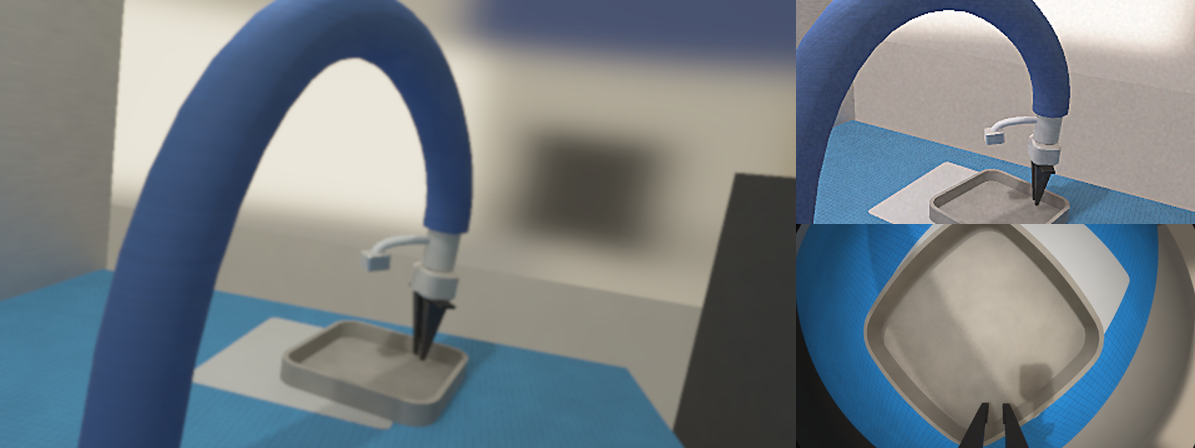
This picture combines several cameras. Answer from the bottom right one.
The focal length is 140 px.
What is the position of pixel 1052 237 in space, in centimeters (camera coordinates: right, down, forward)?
(6.9, -12.1, 13.3)

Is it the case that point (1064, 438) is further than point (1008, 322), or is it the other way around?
point (1064, 438)

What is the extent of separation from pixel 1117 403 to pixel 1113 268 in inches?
66.87

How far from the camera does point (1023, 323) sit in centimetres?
14.3

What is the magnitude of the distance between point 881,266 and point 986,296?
0.543ft

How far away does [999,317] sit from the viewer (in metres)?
0.142

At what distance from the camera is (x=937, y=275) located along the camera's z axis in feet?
0.449

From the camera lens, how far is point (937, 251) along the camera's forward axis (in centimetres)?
13.0

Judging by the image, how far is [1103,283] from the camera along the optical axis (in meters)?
0.138

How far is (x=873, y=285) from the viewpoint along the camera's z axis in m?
0.140

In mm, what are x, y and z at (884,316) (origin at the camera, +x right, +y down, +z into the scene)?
(-143, -26, 140)

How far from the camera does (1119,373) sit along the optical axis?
0.154m

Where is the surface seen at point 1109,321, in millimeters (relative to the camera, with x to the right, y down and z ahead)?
(152, -20, 144)

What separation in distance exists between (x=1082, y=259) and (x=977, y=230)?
0.133 m

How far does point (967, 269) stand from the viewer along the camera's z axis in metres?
0.136

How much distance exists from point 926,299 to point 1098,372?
23.7 centimetres

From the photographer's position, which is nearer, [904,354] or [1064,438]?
[904,354]

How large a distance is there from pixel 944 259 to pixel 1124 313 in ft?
0.829

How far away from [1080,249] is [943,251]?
0.559ft

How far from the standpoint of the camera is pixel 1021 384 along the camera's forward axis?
0.151 m

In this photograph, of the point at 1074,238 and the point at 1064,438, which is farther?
the point at 1064,438
